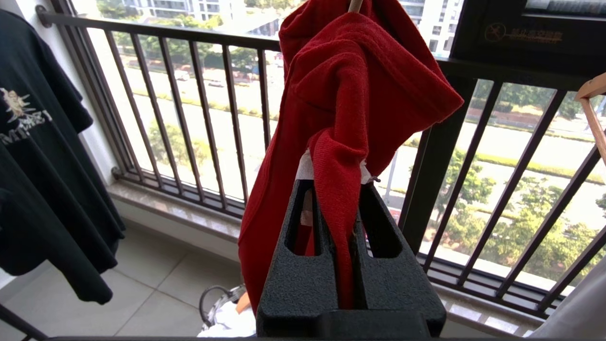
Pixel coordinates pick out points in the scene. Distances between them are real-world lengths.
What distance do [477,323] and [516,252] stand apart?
0.273m

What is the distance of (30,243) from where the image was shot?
2.288ft

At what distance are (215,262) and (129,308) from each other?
41.6 centimetres

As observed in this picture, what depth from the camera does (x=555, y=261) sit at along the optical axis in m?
0.921

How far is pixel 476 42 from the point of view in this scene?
29.23 inches

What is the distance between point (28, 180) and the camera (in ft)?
2.233

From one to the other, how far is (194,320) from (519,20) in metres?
1.516

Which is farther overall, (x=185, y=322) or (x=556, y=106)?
(x=185, y=322)

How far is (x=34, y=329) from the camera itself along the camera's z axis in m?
1.216

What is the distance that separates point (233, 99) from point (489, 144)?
0.884 metres

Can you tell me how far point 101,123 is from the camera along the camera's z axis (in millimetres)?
1534

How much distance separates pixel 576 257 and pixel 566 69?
1.818ft

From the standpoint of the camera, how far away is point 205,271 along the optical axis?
152.9cm

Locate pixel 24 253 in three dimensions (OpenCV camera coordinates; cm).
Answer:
(-71.4, 21.4, 78.9)

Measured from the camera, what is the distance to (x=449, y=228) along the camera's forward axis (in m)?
1.018

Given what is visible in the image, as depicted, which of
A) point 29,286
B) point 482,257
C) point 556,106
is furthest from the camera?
point 29,286

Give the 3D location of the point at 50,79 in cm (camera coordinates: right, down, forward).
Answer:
(-67.2, -24.4, 82.2)

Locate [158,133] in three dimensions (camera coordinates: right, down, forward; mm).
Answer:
(-690, -177, 1483)

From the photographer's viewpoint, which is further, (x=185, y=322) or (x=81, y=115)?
(x=185, y=322)

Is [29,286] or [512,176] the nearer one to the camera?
[512,176]

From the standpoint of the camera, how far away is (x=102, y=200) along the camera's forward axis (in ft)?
3.067

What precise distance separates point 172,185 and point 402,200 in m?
1.164

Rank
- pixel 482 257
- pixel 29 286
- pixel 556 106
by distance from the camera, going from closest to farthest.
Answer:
pixel 556 106
pixel 482 257
pixel 29 286
